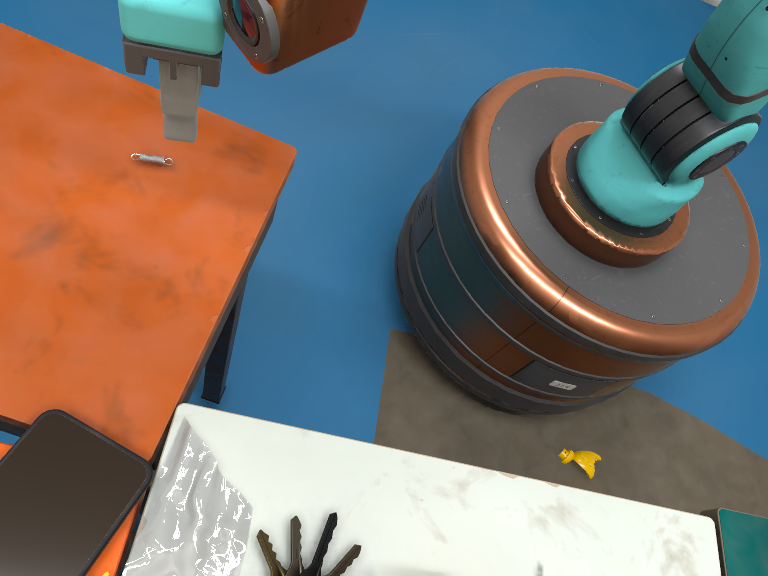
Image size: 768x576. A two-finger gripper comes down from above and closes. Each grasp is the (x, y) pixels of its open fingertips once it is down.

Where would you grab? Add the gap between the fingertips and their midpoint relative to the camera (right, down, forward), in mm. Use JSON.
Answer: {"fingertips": [[564, 443], [591, 479]], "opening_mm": 89, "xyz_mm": [410, 366, 1268]}

